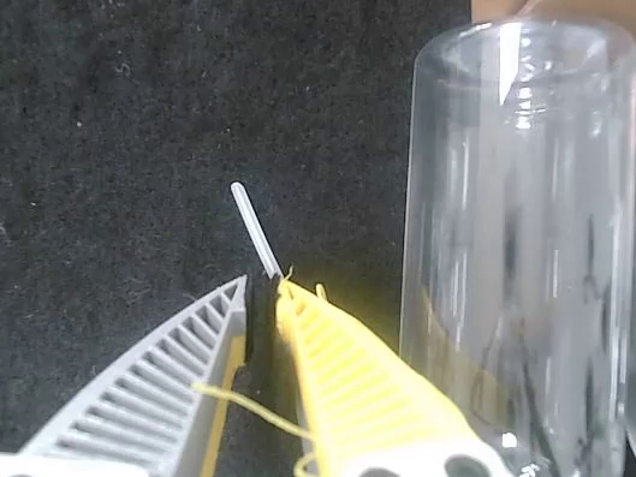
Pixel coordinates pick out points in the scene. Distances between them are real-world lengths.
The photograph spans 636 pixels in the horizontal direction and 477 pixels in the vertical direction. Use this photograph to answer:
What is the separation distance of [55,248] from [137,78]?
47 millimetres

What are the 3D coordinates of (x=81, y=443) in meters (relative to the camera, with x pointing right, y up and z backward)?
(-0.034, -0.030, -0.080)

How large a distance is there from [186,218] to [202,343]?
0.041m

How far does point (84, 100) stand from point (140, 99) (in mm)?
14

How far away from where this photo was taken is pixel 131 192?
0.441 ft

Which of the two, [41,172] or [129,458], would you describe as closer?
[129,458]

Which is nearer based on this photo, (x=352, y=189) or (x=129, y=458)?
(x=129, y=458)

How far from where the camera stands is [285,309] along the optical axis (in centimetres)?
11.4

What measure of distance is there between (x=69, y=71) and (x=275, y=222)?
65 millimetres

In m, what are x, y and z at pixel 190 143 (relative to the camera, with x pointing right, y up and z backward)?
(-0.032, 0.024, -0.135)

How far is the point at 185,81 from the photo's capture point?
0.135 metres

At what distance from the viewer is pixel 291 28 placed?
135 mm

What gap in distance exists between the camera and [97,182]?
0.442 feet

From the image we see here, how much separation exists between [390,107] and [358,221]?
0.096 ft

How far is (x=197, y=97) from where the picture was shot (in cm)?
13.5

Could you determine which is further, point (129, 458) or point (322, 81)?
point (322, 81)

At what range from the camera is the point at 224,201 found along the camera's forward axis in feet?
0.440

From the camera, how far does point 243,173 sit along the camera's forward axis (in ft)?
0.440

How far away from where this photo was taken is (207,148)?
135mm

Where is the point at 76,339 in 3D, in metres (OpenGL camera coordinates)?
(-0.059, -0.025, -0.134)

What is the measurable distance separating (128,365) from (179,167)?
56mm
